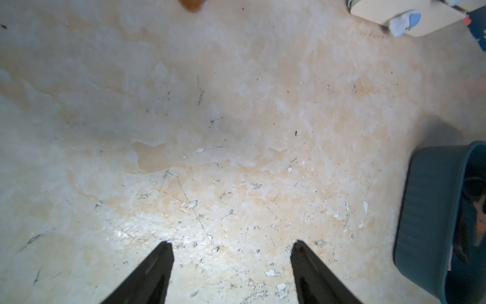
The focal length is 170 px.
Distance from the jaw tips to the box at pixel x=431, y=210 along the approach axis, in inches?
Approximately 5.2 in.
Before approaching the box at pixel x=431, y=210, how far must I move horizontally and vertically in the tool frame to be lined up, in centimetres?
30.1 cm to the right, 10.5 cm down.
